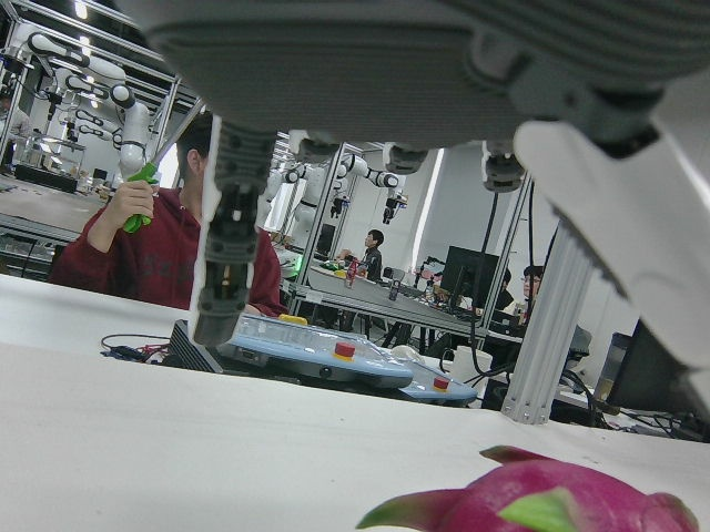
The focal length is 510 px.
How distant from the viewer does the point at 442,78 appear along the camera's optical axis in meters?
0.09

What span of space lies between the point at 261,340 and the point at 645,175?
2.168 ft

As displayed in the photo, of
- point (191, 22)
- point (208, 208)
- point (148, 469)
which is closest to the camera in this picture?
point (191, 22)

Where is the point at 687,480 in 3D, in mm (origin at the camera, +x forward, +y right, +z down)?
(683, 442, 290)

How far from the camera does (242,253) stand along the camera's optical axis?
0.16 m

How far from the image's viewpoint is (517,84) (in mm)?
82

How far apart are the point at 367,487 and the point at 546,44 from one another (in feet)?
1.27

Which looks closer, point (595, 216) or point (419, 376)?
point (595, 216)

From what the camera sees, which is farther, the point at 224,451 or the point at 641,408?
the point at 641,408

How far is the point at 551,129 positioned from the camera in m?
0.09

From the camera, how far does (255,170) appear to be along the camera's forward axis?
0.14 meters

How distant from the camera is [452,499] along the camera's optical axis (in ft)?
0.79

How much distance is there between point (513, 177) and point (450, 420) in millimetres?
501

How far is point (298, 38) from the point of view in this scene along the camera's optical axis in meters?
0.08

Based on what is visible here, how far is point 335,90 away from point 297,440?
1.344 ft

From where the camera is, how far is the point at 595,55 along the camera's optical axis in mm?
69

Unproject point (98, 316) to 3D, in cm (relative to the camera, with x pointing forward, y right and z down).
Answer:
(95.9, -48.4, 9.8)
